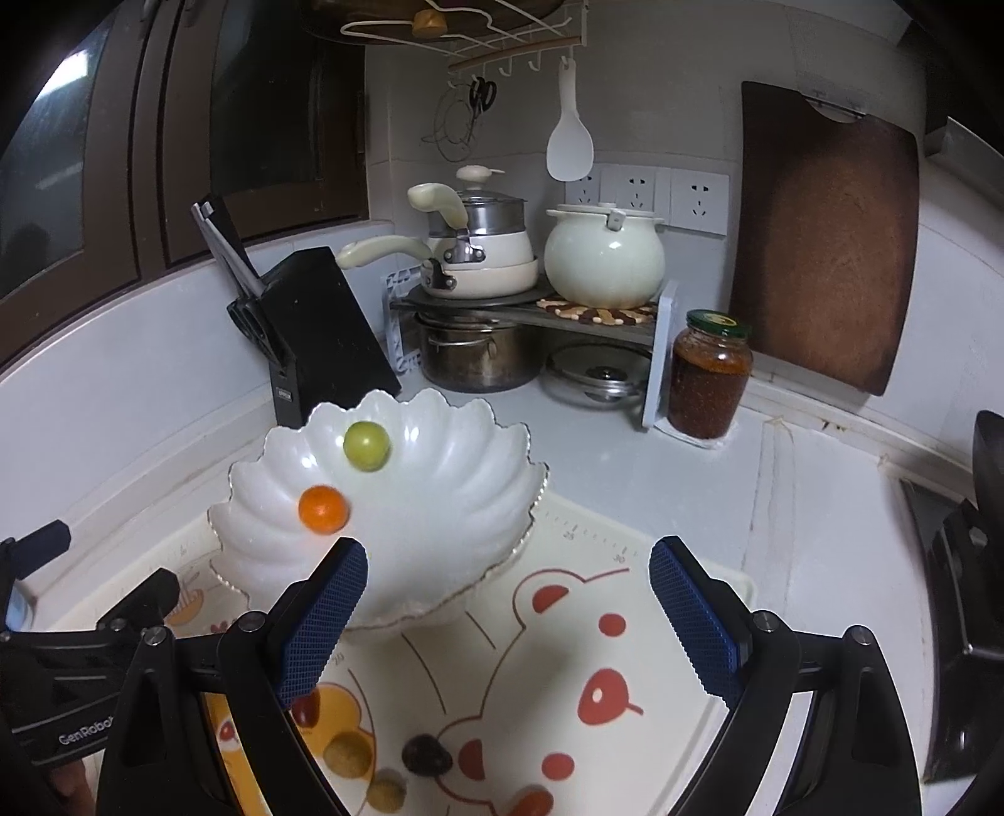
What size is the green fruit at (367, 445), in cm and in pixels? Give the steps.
Actual size ≈ 5.2 cm
Endpoints: (367, 420), (367, 472)
Size in the image = 472 - 420 = 52 px
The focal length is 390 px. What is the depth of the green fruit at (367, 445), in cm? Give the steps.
Distance from the camera = focal length · actual size / size in the image = 390 · 5.2 / 52 = 39.0 cm
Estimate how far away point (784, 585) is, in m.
0.256
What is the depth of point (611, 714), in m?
0.192
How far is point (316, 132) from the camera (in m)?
0.429
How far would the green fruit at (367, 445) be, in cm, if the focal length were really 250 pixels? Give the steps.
Distance from the camera = focal length · actual size / size in the image = 250 · 5.2 / 52 = 25.0 cm
